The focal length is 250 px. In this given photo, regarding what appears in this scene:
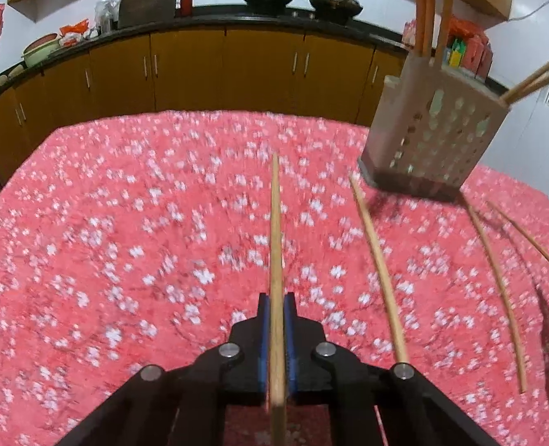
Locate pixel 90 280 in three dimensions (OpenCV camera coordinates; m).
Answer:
(-0.131, 0.038, 0.141)

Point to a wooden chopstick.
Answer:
(276, 234)

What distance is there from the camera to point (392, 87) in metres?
0.187

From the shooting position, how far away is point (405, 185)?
24.3 cm

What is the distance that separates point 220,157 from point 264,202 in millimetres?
81

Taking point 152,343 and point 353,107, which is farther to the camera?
point 353,107

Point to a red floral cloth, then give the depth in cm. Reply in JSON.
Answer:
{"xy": [113, 238], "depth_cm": 16.9}

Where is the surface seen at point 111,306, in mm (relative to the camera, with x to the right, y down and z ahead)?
(-106, 52, 133)

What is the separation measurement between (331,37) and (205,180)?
121.3 cm

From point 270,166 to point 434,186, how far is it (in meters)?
0.184

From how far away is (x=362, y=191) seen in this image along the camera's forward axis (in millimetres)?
240

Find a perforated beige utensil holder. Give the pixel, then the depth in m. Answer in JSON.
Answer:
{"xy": [434, 135], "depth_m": 0.194}

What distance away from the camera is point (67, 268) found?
0.471 feet

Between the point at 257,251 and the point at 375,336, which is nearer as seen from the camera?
the point at 375,336

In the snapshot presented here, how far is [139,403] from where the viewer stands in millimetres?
49

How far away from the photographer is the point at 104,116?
113.5 centimetres

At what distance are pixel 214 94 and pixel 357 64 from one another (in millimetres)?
760

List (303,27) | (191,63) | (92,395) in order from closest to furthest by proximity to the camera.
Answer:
(92,395) → (303,27) → (191,63)

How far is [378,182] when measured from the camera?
0.244 m

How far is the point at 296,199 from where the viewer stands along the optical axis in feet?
0.721
